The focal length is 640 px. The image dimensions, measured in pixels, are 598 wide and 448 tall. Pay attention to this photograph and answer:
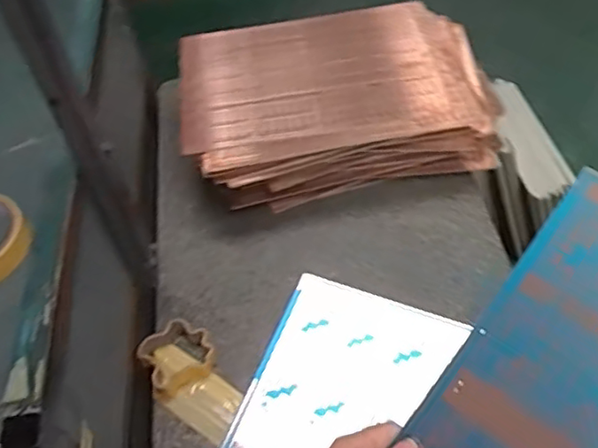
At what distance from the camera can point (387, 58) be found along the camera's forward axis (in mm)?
837

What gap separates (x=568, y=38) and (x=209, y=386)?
1456mm

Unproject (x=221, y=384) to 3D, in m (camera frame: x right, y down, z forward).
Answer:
(-0.081, 0.169, 0.685)

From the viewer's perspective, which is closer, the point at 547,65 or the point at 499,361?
the point at 499,361

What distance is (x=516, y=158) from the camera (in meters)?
1.140

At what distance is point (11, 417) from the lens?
433 mm

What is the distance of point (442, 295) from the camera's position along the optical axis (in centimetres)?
72.4

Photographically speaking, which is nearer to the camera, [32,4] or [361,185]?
[32,4]

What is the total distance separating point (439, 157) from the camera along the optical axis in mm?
798

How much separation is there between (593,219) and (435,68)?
0.412 metres

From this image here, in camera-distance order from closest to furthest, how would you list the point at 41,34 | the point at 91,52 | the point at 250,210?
the point at 41,34
the point at 91,52
the point at 250,210

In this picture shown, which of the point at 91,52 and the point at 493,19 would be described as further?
the point at 493,19

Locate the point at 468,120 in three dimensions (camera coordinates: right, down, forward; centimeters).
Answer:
(20.5, -12.5, 76.6)

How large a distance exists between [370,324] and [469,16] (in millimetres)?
1328

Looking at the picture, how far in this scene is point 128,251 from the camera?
661mm

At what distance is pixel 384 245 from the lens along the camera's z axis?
0.772 metres

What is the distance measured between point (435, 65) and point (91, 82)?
0.419 meters

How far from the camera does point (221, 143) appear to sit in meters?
0.756

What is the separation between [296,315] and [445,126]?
286mm

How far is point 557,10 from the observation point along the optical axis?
171.5cm

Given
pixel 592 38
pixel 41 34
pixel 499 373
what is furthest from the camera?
pixel 592 38

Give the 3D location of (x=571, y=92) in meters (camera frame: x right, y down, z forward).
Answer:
(0.714, -0.344, 1.645)

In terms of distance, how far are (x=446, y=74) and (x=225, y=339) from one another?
0.425 metres
